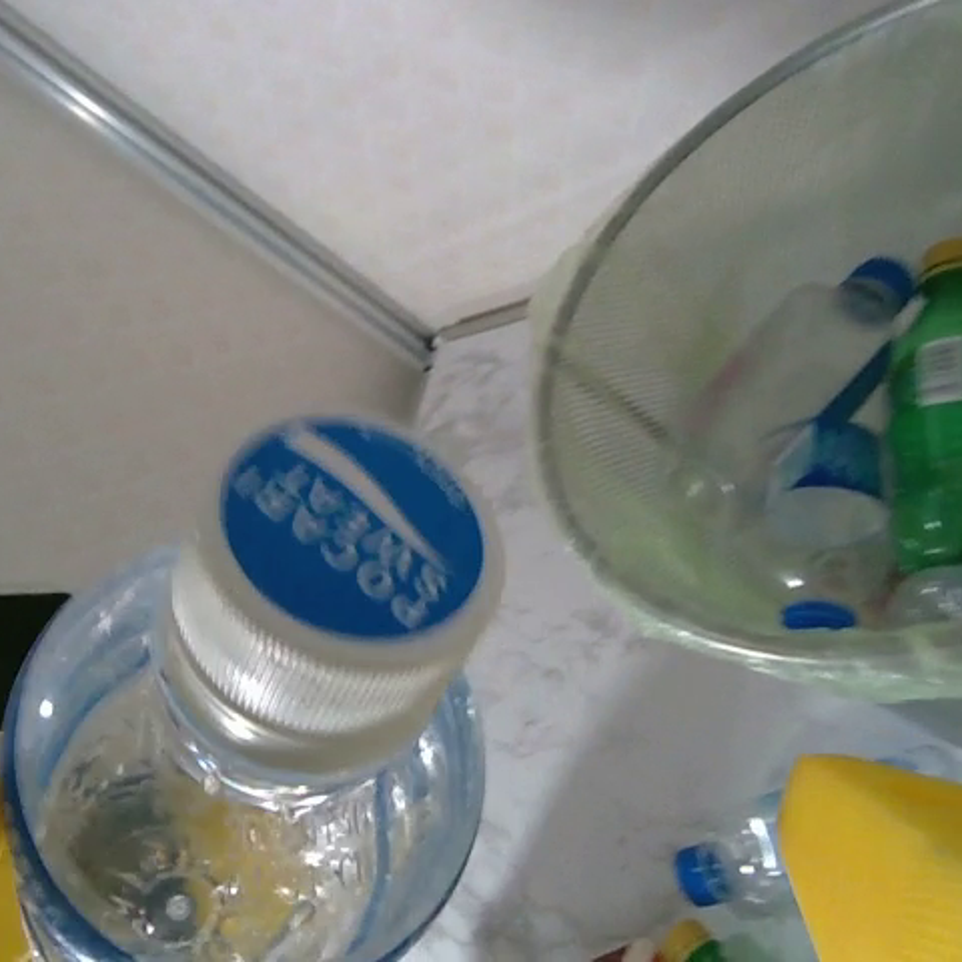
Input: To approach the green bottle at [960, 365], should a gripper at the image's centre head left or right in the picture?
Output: right
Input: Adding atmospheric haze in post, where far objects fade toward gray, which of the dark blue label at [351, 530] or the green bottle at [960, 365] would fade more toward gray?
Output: the green bottle
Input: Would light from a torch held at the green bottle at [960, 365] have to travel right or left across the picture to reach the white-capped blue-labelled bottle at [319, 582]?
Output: left
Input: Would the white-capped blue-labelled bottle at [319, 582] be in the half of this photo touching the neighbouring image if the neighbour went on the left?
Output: yes
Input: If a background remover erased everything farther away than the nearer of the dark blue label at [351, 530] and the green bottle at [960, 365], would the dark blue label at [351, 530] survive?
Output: yes
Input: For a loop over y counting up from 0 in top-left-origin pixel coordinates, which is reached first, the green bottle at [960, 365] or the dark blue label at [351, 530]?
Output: the green bottle
